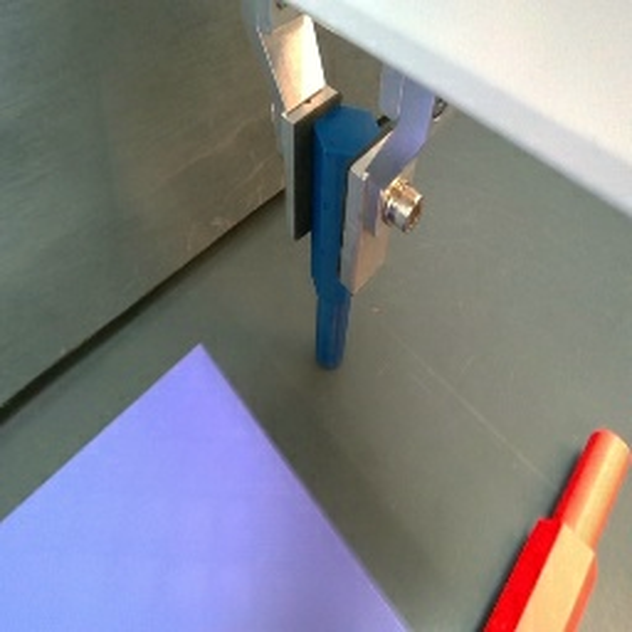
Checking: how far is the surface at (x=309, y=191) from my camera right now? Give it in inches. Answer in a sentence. The surface at (x=309, y=191) appears at a camera distance of 5.9in.
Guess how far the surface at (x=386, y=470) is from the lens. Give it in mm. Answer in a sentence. From the viewpoint of this photo, the surface at (x=386, y=470) is 175mm away.
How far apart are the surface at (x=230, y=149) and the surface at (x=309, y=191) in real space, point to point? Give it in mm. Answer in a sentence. distance from the surface at (x=230, y=149) to the surface at (x=309, y=191) is roughly 108mm
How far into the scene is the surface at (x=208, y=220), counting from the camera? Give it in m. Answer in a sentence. The surface at (x=208, y=220) has a depth from the camera of 0.231m.
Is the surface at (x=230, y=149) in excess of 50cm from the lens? no
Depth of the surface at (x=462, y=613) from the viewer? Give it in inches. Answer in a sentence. From the viewpoint of this photo, the surface at (x=462, y=613) is 5.8in away.
